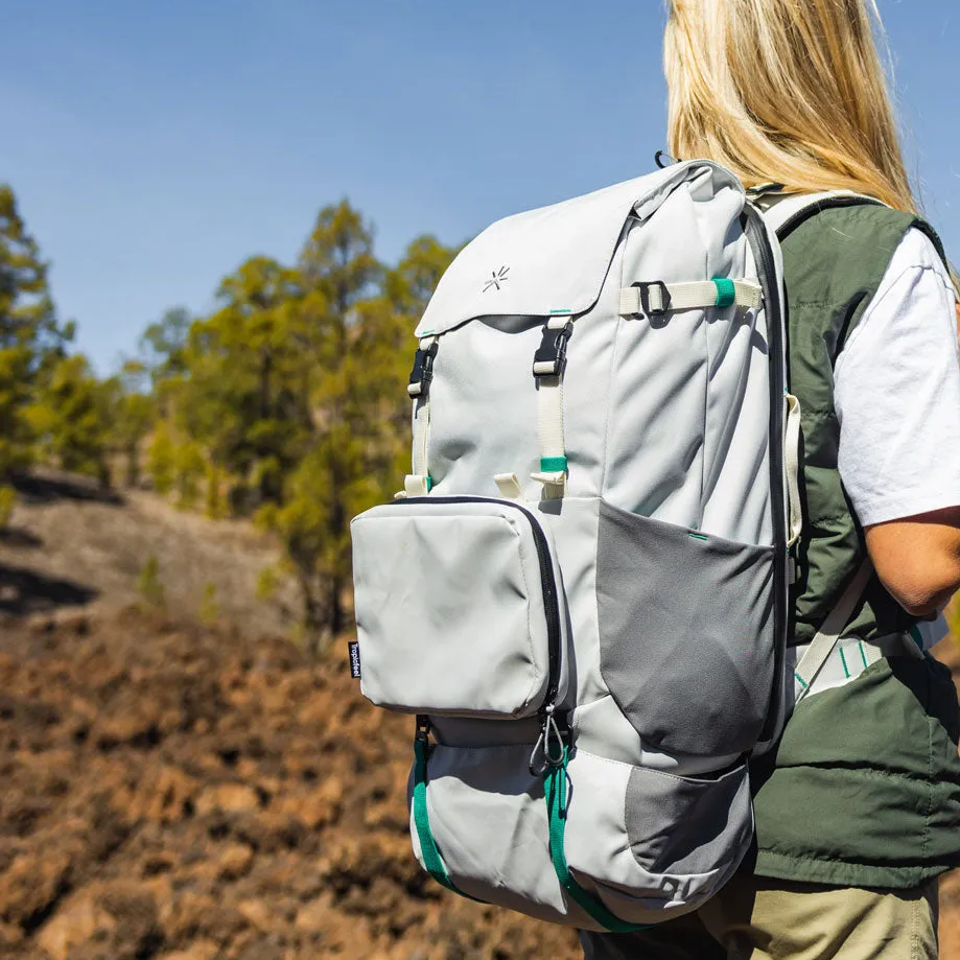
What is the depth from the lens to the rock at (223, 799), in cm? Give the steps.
Opposite edges: (194, 802), (259, 800)
True span across the view ≈ 27.9 cm
Span in pixels = √((259 − 194)² + (802 − 800)²) = 65 px
Focal length ≈ 1100 px
Distance from the camera = focal length × true span ÷ span in pixels = 1100 × 27.9 ÷ 65 = 472.2 cm
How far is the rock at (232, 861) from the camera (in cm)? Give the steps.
Opposite edges: (216, 861), (252, 861)
True span across the view ≈ 13.2 cm
Span in pixels = 252 − 216 = 36 px
Distance from the camera = focal length × true span ÷ span in pixels = 1100 × 13.2 ÷ 36 = 403.3 cm
